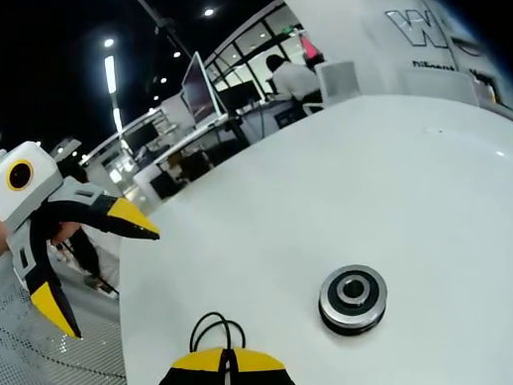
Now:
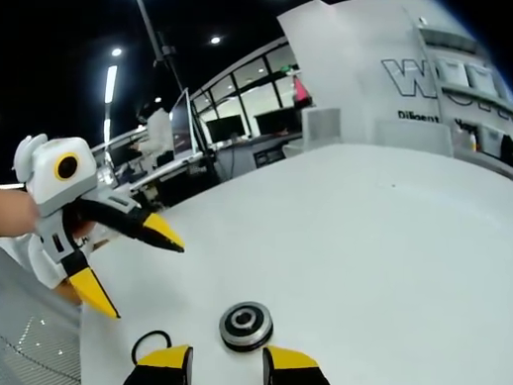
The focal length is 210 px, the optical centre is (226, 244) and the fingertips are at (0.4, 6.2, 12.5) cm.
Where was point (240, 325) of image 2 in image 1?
[349, 298]
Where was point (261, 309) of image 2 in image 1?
[373, 276]
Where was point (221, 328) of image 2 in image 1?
[322, 301]
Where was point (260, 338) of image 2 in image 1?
[373, 318]
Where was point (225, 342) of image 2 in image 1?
[325, 322]
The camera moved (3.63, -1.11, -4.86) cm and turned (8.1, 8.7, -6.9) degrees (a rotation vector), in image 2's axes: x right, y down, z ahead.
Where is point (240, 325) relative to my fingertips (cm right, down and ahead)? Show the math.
In image 1: (349, 298)
Lens distortion: too large to triangulate
Estimated depth: about 15.0 cm
Right of the camera: about 1.0 cm
Down from the camera: about 6.1 cm
From the fingertips = (right, down, depth) - fingertips = (1.0, 6.1, 15.0) - (0.4, 6.2, 12.5) = (0.6, -0.1, 2.5) cm
Between the fingers? no
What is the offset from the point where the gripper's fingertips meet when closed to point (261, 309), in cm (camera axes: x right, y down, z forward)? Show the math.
In image 1: (373, 276)
Lens distortion: too large to triangulate
Estimated depth: about 16.0 cm
Right of the camera: about 2.8 cm
Down from the camera: about 5.1 cm
From the fingertips = (right, down, depth) - fingertips = (2.8, 5.1, 16.0) - (0.4, 6.2, 12.5) = (2.4, -1.1, 3.5) cm
Between the fingers? no
